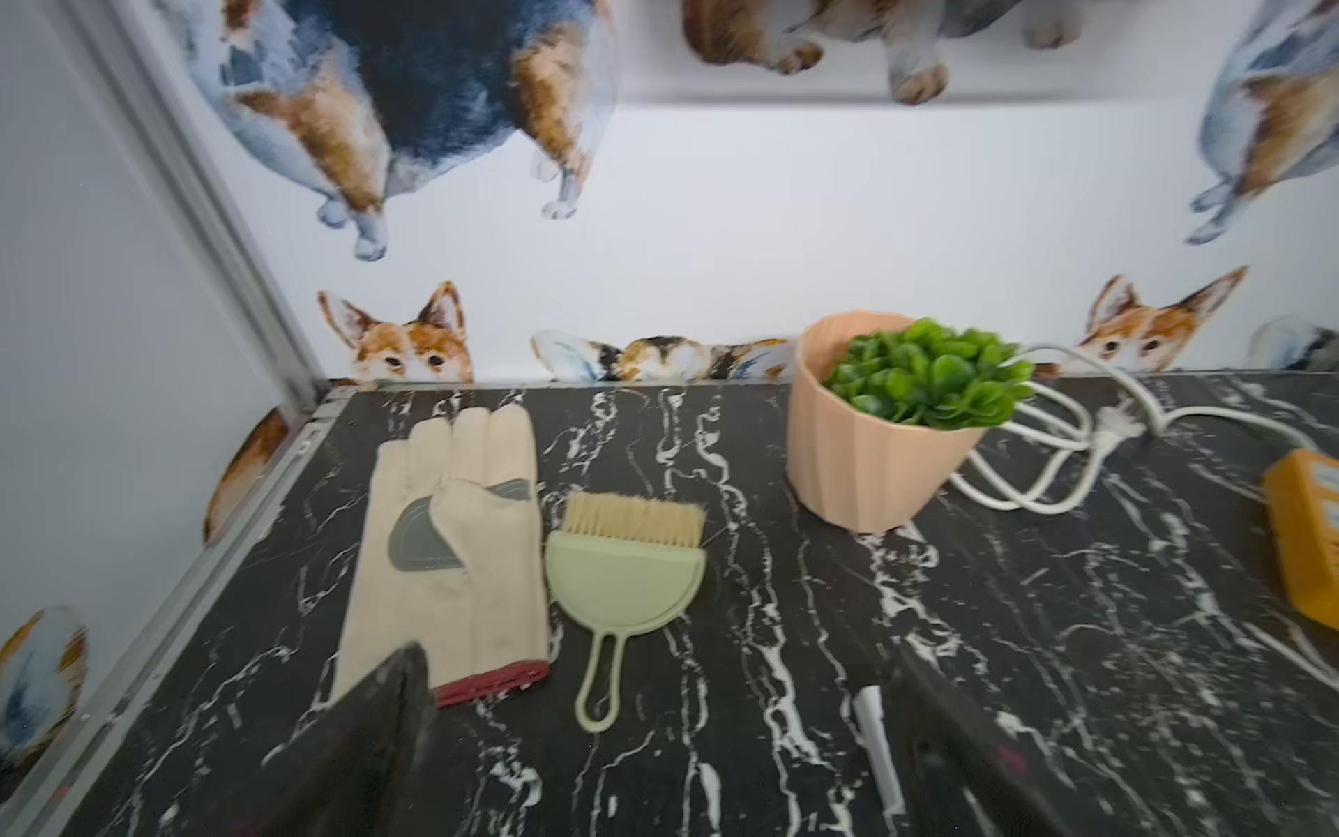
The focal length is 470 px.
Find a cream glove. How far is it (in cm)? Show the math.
Location: (449, 552)
Edges: (359, 555), (540, 555)
Size in the image = 540 - 359 = 181 px
Physical size ≈ 13.3 cm
Distance from the camera = focal length * physical size / size in the image = 470 * 13.3 / 181 = 34.5 cm
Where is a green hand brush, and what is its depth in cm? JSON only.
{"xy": [626, 579], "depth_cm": 33.7}
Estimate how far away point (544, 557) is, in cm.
35.5
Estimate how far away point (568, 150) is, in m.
0.399
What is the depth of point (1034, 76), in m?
0.387
